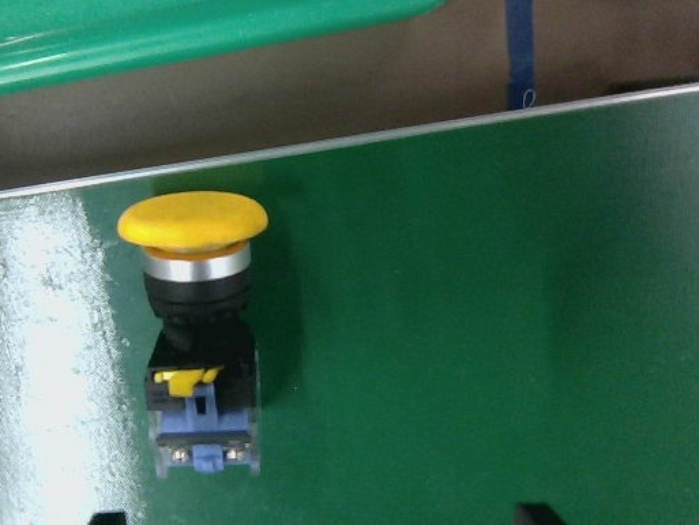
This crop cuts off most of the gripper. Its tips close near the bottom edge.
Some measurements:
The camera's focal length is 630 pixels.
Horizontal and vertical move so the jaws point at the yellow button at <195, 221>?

3.1 centimeters left and 7.5 centimeters up, roughly.

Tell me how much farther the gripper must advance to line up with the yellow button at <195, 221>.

1.0 centimeters.

